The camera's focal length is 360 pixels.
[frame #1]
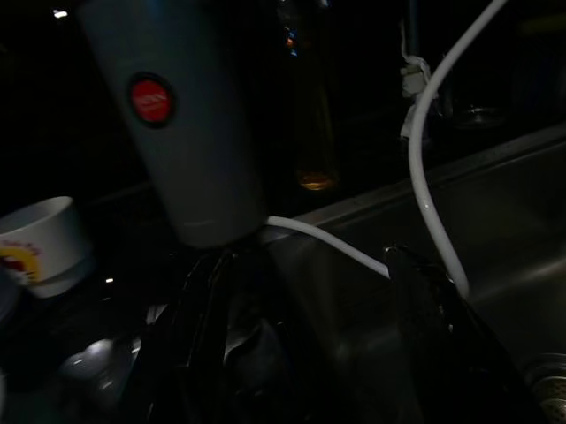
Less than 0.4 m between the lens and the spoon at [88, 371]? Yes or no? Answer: yes
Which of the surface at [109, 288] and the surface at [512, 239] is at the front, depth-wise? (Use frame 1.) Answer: the surface at [109, 288]
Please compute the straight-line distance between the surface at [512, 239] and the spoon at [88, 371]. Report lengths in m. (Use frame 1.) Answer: 0.526 m
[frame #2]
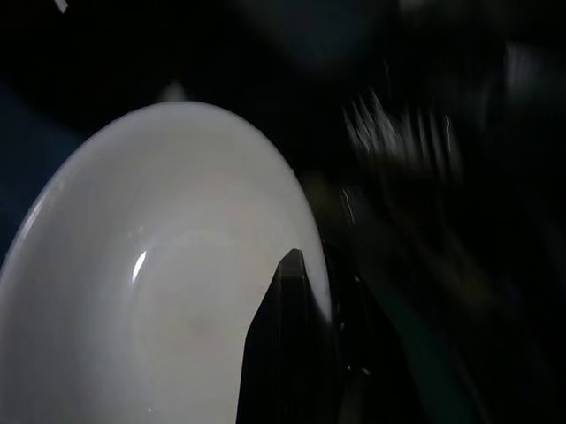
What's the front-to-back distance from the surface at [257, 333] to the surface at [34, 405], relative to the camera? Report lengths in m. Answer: 0.073 m
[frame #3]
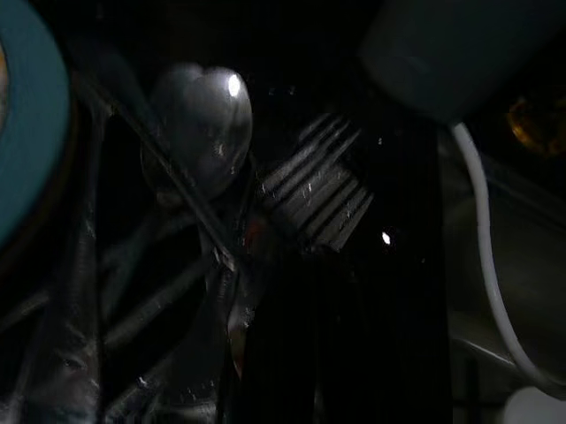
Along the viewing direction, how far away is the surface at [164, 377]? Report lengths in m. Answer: 0.104 m
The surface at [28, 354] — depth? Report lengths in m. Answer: 0.102 m
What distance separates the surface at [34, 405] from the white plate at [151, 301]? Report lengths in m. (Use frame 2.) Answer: 0.063 m
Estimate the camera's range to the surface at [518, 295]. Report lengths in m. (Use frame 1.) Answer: 0.497 m
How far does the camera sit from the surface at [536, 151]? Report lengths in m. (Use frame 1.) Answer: 0.465 m
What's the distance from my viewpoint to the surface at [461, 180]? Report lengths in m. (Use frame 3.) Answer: 0.308 m
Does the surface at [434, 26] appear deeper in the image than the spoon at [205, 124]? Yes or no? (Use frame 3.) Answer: yes
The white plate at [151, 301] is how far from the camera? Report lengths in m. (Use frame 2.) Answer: 0.151 m
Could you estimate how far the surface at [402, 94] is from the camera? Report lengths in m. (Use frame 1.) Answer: 0.470 m
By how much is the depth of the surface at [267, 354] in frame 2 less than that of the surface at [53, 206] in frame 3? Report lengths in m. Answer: 0.045 m
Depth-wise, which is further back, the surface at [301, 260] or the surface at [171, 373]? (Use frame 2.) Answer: the surface at [171, 373]
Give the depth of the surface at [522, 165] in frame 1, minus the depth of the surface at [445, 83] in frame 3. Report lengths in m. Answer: 0.204 m
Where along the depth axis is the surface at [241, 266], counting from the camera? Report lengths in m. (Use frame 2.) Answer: 0.131 m
